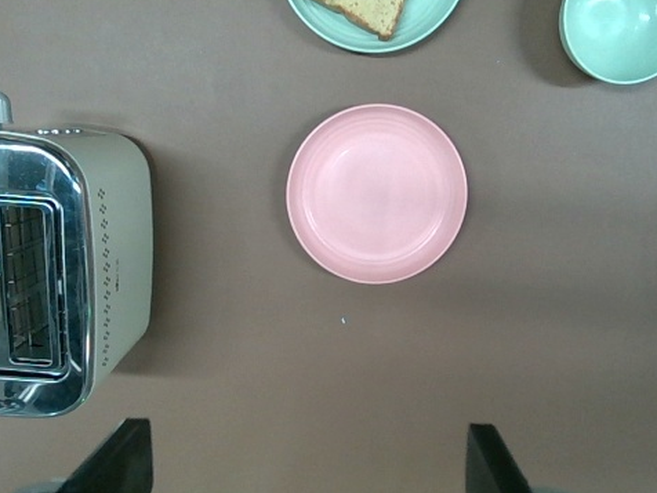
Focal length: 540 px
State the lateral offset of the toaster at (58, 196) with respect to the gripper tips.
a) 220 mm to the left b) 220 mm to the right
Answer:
a) 220 mm to the left
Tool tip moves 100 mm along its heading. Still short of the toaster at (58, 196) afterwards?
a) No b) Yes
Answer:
b) Yes
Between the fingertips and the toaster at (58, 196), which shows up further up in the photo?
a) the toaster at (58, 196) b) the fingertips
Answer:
a) the toaster at (58, 196)
